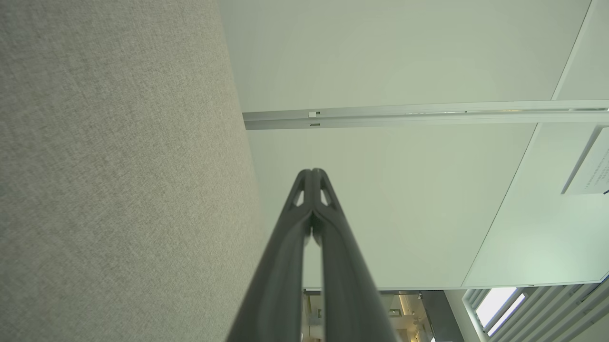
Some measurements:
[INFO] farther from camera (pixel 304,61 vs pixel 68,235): pixel 304,61
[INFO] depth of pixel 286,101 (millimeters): 734
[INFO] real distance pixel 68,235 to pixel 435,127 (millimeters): 871
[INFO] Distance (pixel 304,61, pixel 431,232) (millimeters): 887
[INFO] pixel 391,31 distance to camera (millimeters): 625
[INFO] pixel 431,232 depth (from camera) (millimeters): 1008
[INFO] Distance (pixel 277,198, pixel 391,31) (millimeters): 701
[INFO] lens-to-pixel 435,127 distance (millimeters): 768
